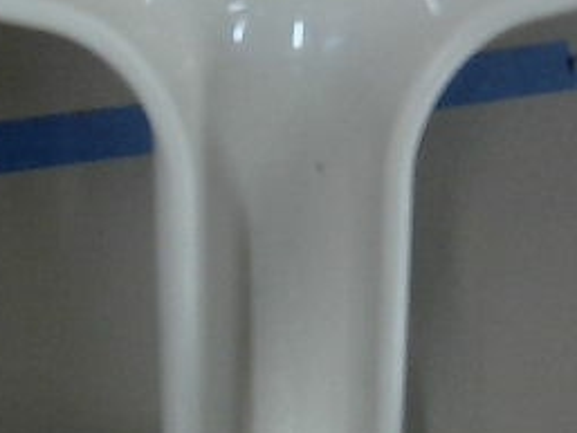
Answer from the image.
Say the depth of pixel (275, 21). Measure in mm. 140 mm.
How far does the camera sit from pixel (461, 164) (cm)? 20.5 cm.
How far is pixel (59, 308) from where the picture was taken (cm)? 20.0 cm.
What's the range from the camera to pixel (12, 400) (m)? 0.205 m.
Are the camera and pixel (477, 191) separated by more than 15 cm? Yes.
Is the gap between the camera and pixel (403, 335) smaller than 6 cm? No.
